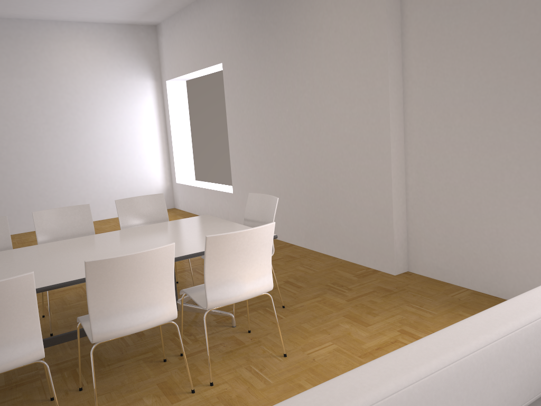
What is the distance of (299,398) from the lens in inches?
45.8

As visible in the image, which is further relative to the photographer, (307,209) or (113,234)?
(307,209)

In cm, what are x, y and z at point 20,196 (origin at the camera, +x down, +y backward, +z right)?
(6, -786, -419)

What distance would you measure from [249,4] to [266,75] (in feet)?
3.17

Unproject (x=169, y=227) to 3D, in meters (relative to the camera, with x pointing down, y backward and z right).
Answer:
(0.29, -3.97, -0.85)

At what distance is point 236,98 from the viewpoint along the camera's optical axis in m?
6.64

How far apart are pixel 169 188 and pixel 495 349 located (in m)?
8.32

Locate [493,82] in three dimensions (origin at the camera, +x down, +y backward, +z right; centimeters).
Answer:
(-85, -361, 172)

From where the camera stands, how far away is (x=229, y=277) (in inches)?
112

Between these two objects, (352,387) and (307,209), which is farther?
(307,209)

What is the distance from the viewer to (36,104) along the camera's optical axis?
7.86m

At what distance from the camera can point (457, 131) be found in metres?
3.93

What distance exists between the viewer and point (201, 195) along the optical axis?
817cm

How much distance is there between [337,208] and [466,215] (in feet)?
4.81

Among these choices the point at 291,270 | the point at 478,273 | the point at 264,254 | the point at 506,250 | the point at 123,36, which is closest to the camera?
the point at 264,254

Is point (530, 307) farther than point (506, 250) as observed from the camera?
No

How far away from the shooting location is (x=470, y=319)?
1.53 m

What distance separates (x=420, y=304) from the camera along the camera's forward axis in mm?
3791

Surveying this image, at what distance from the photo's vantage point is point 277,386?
2762 mm

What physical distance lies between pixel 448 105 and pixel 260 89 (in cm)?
273

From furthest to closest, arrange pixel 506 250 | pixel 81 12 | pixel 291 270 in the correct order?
pixel 81 12, pixel 291 270, pixel 506 250

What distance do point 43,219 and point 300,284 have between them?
7.81ft

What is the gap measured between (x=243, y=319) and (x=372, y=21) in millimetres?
2889
